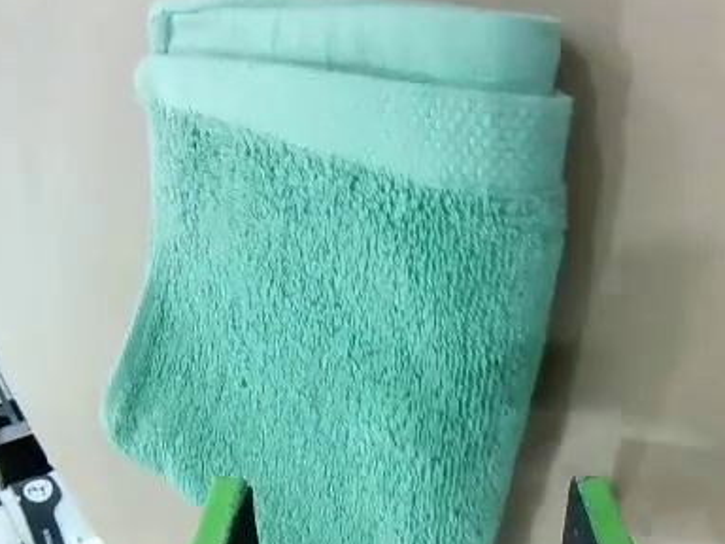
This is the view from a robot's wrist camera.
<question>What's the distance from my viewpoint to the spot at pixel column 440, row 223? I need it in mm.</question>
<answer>~148 mm</answer>
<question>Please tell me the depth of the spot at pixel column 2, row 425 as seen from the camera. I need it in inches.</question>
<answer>~73.5 in</answer>
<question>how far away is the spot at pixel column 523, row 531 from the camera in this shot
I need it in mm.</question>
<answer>~166 mm</answer>
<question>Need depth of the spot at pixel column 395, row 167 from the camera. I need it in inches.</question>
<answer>~6.0 in</answer>
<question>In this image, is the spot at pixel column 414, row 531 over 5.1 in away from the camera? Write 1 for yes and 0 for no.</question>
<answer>1</answer>
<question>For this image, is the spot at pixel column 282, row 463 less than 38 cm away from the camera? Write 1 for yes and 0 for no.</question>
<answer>1</answer>
